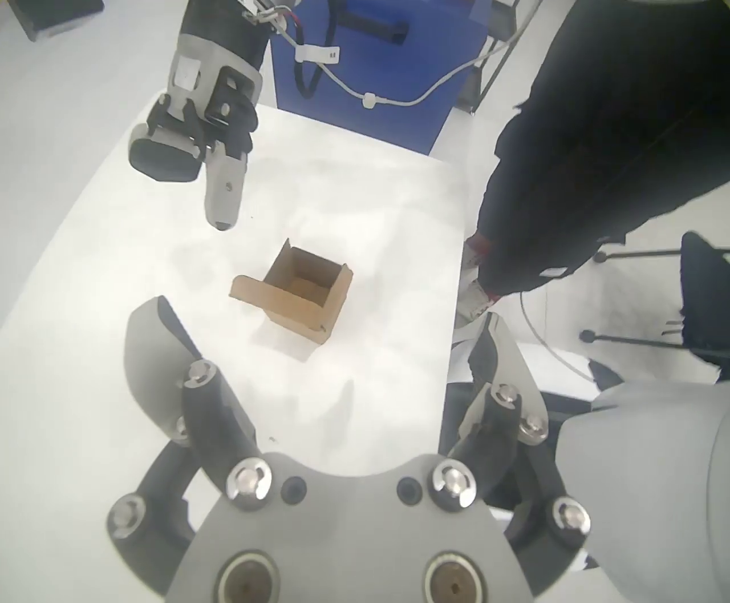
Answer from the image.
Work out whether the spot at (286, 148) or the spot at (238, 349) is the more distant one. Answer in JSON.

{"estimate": "spot at (286, 148)"}

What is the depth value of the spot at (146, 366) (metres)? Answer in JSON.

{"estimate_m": 0.083}

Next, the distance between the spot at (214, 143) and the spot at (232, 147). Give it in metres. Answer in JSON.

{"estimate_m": 0.011}

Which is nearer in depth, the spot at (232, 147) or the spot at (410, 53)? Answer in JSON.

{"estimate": "spot at (232, 147)"}

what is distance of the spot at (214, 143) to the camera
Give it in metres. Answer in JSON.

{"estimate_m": 0.171}

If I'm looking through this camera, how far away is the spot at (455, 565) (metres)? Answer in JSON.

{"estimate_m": 0.047}

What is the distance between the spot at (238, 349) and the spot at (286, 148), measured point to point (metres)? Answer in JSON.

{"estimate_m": 0.342}

